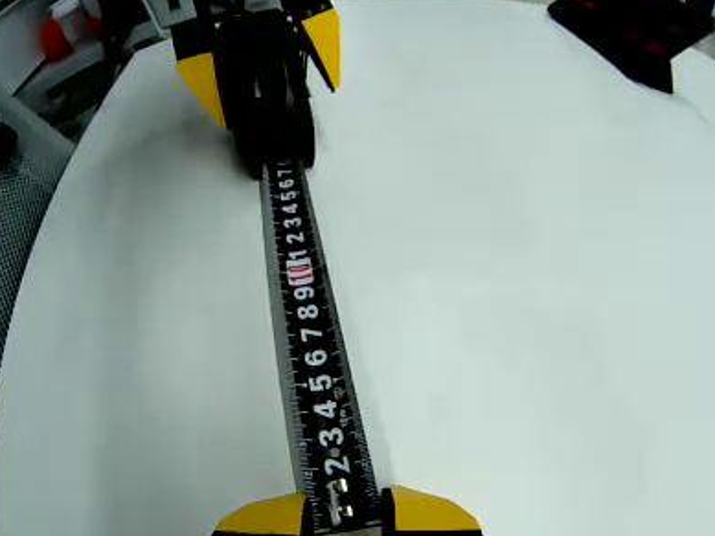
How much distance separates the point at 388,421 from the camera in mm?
137

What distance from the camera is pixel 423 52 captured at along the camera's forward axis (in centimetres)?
31.0

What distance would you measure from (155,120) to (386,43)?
0.217 m

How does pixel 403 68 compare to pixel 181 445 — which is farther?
pixel 403 68

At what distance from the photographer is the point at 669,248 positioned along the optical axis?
7.09 inches

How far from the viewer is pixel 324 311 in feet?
0.505

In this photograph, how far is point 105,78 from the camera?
97.5 centimetres

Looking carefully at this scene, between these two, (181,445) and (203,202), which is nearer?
(181,445)

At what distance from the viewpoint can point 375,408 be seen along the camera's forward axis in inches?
5.49

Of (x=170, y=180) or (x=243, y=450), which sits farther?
(x=170, y=180)

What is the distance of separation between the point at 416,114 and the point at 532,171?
0.086 metres

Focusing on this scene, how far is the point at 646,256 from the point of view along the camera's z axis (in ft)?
0.581

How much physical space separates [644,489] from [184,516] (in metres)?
0.187

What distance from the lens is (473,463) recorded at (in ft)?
0.411

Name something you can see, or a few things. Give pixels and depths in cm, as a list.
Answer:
- blade (309, 311): 15.4 cm

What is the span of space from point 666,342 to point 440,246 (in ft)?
0.422

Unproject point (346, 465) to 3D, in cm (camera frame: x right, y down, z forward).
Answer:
(-0.3, 6.4, 11.4)

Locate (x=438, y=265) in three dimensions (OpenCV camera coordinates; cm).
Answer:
(3.7, -0.1, 17.6)
